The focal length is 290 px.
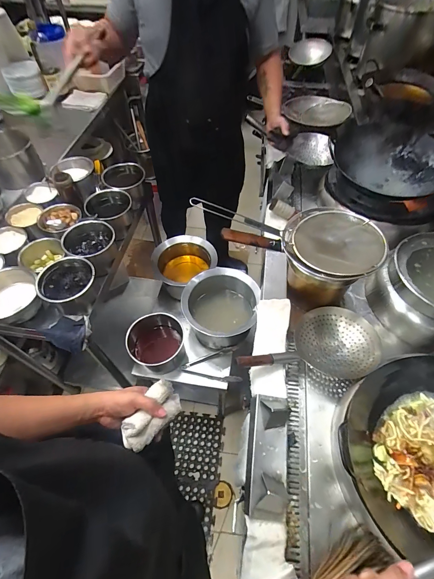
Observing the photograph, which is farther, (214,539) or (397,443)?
(214,539)

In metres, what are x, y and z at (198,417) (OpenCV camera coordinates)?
(-0.094, 0.650, 1.400)

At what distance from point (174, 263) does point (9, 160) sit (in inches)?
24.84

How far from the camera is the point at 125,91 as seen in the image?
144.2 cm

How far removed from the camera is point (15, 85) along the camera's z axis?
3.763 ft

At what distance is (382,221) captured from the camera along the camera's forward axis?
0.994 metres

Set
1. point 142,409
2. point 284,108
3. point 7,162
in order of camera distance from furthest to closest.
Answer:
point 284,108
point 7,162
point 142,409

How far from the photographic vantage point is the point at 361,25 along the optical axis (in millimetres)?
1393

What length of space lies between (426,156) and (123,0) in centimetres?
102.0

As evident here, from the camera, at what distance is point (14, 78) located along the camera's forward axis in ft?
3.719

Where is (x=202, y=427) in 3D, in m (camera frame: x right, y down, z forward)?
(-0.070, 0.691, 1.381)

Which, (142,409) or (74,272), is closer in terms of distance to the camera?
(142,409)

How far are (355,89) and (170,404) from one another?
1606mm

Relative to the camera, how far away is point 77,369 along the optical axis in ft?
4.628

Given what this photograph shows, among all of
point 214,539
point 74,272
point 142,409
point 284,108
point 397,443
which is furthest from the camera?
point 284,108

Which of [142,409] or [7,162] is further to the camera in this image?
[7,162]

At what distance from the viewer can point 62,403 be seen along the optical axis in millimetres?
483

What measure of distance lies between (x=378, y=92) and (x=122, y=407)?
150.9 cm

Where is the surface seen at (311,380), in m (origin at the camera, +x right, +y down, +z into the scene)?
(0.271, 0.262, 0.798)

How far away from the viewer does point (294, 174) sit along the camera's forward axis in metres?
1.245

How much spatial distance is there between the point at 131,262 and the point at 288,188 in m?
1.253

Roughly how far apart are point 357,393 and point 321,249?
1.258 ft

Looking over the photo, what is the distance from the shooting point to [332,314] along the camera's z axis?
0.856 metres
